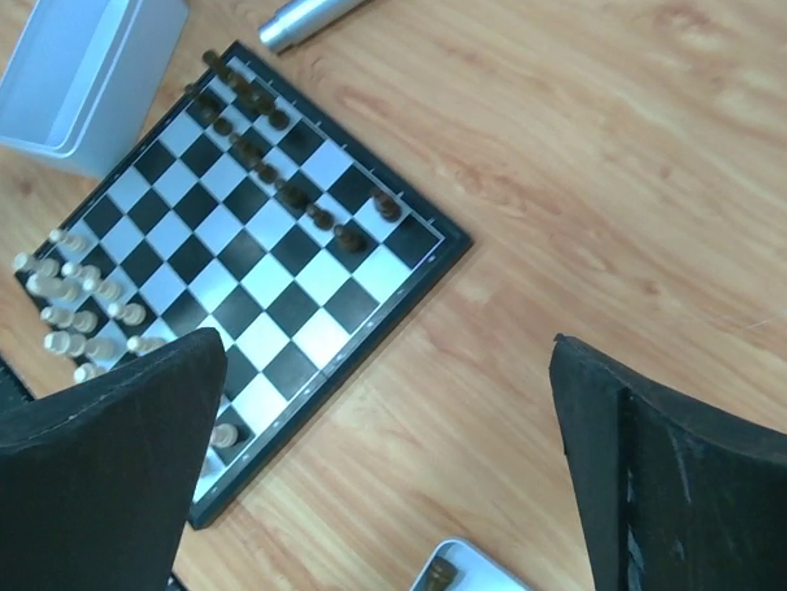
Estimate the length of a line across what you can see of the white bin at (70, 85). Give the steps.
True size ≈ 12.2 cm
Edges: (22, 32), (155, 90)
Size in the image = √((155 - 22)² + (90 - 32)²) = 145 px
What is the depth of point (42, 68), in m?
0.505
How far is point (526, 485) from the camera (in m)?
0.360
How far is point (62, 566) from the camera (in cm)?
8.0
